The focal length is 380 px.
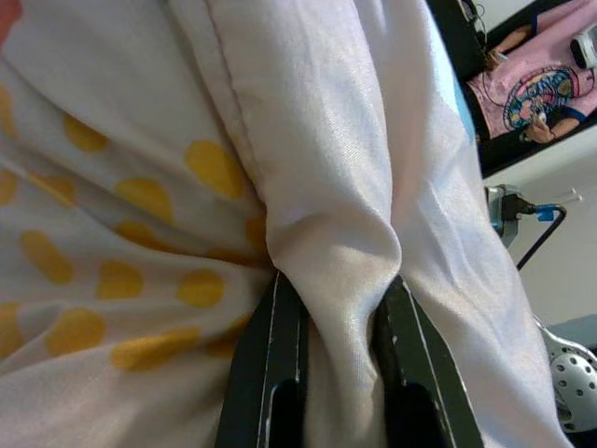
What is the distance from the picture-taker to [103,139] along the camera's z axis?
0.082m

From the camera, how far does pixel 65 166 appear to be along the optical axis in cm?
8.3

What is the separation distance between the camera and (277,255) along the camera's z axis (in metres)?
0.088

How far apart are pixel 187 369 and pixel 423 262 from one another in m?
0.064

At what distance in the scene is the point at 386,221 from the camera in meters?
0.082

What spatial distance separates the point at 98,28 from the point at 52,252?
0.049m

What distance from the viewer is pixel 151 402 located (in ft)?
0.243

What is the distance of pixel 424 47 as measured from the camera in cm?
11.9

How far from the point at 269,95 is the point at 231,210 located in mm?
27

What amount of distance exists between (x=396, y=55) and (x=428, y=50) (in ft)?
0.033

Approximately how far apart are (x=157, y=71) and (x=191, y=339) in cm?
5.7

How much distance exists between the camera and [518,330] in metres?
0.115

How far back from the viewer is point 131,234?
3.49 inches

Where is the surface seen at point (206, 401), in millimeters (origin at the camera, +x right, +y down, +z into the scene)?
(-20, 37, 78)

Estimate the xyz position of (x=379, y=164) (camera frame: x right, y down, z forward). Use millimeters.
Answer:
(18, -13, 88)

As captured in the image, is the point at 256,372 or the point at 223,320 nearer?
the point at 256,372

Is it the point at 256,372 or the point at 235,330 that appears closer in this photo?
the point at 256,372

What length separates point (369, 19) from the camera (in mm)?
116

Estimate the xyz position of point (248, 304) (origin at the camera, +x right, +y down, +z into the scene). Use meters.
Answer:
(-0.012, 0.019, 0.088)

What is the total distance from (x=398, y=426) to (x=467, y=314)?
1.71 inches
